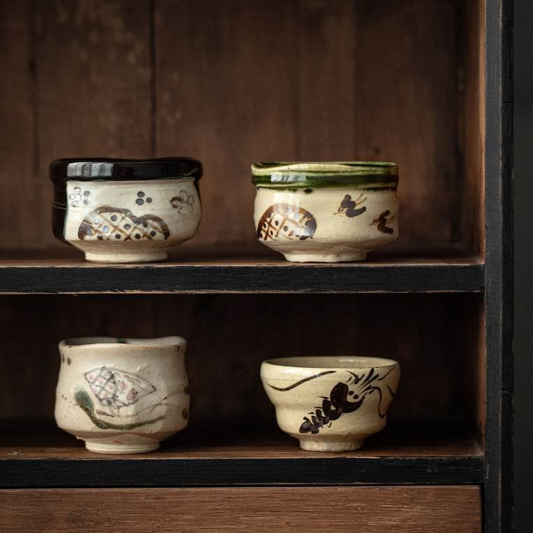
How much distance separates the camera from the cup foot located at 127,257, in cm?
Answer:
94.7 cm.
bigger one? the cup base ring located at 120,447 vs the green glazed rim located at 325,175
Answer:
The green glazed rim.
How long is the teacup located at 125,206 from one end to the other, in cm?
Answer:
11.9 cm.
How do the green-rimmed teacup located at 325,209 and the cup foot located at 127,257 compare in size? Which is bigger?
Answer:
The green-rimmed teacup.
